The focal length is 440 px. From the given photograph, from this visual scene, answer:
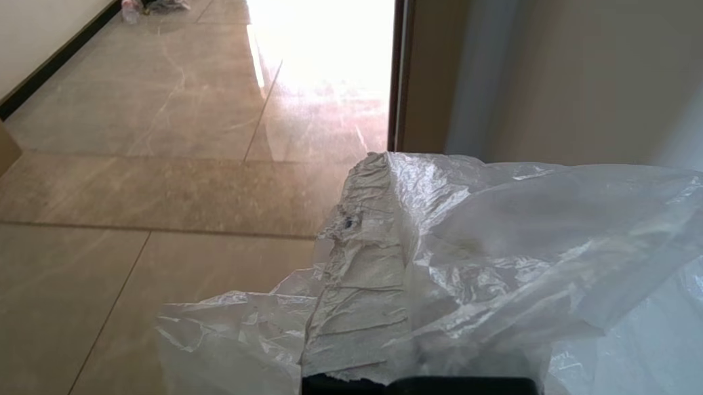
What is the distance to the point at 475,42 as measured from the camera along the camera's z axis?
0.64 metres

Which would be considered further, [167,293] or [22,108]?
[22,108]

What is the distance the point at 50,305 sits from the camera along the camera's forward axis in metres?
0.87

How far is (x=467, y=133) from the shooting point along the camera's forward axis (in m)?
0.75

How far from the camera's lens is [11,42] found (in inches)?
52.57

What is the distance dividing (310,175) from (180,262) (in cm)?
37.6

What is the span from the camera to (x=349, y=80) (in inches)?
56.93

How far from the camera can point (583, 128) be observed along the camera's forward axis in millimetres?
398

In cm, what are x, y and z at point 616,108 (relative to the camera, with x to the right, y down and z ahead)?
(21.0, -7.1, 34.3)

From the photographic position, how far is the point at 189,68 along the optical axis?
4.980 feet

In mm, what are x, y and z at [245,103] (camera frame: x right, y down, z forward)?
(-330, -291, 1360)

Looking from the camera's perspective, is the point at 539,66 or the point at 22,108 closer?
the point at 539,66

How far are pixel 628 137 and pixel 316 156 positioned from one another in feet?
2.97

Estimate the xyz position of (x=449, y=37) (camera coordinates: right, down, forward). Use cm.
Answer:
(14.0, -23.1, 62.8)

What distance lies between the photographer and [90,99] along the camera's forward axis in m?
1.39

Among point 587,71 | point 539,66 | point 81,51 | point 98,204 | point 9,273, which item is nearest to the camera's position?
point 587,71

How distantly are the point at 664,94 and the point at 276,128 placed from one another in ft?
3.54

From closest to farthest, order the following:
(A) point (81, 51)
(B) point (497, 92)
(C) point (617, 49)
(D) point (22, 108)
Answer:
(C) point (617, 49)
(B) point (497, 92)
(D) point (22, 108)
(A) point (81, 51)

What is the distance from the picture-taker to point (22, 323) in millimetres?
844

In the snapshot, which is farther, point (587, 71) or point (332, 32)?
point (332, 32)

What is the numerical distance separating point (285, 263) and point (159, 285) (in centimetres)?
25.7

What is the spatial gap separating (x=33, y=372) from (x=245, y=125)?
2.517 ft

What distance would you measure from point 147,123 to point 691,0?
51.80 inches
